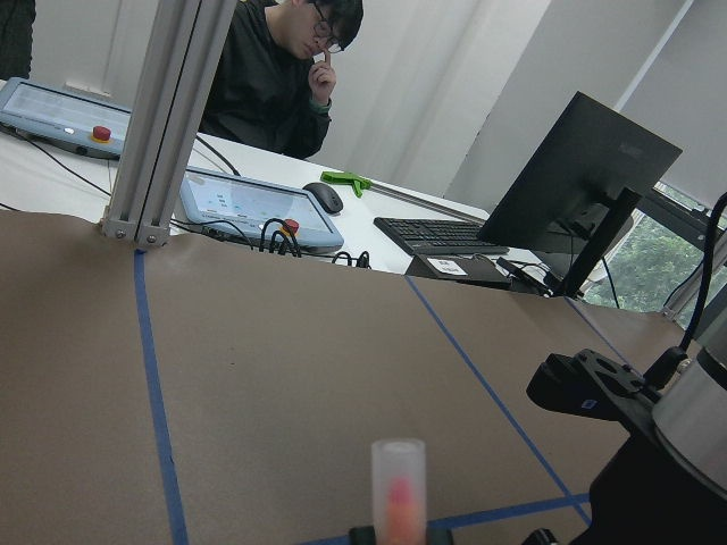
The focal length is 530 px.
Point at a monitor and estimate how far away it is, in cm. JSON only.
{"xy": [582, 184], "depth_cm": 106.9}
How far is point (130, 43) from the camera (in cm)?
215.2
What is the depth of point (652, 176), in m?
1.211
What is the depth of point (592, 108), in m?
0.929
